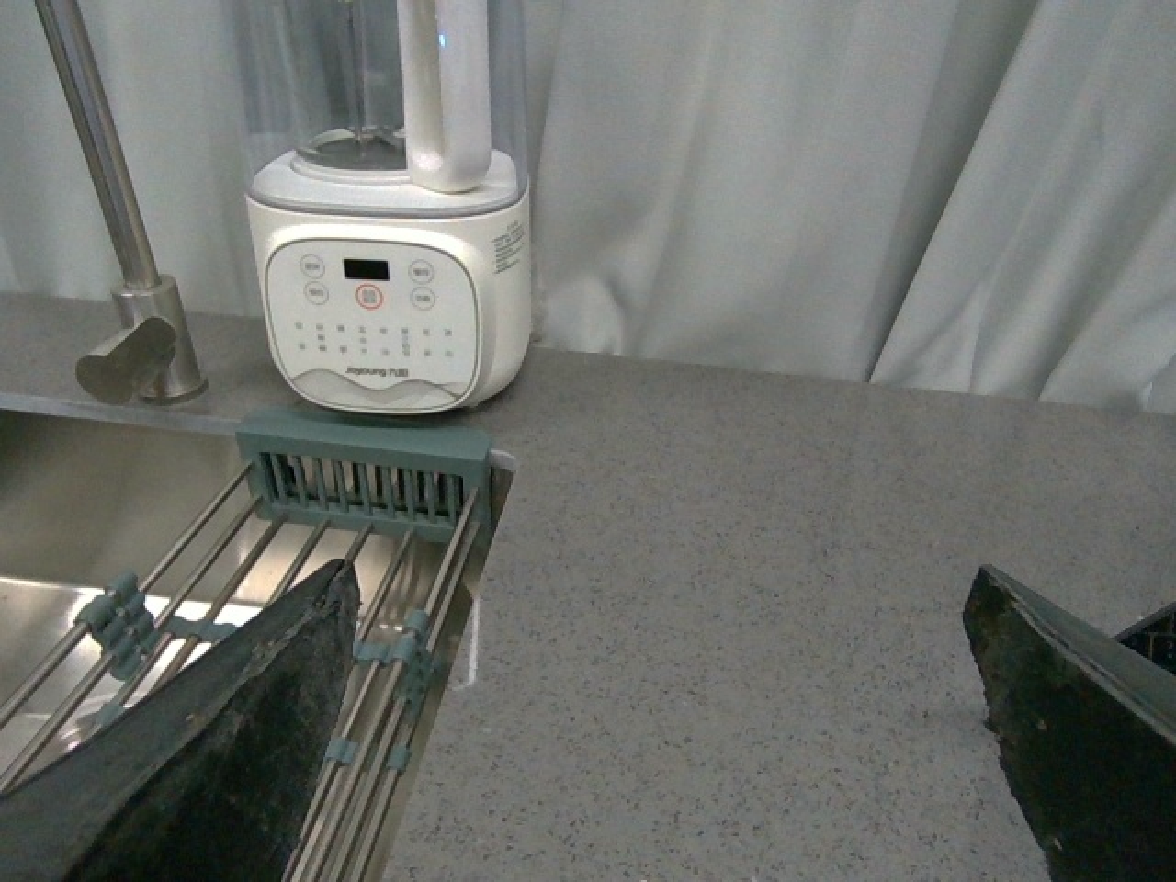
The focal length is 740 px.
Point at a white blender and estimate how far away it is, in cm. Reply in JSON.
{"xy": [397, 278], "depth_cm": 48.6}
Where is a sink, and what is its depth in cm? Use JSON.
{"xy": [111, 533], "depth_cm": 62.5}
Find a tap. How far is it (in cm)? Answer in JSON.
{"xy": [131, 329], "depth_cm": 51.8}
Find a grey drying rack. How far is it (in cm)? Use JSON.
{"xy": [368, 476], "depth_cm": 56.7}
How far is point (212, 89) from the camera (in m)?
0.597
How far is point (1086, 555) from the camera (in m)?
0.495
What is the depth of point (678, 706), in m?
0.372
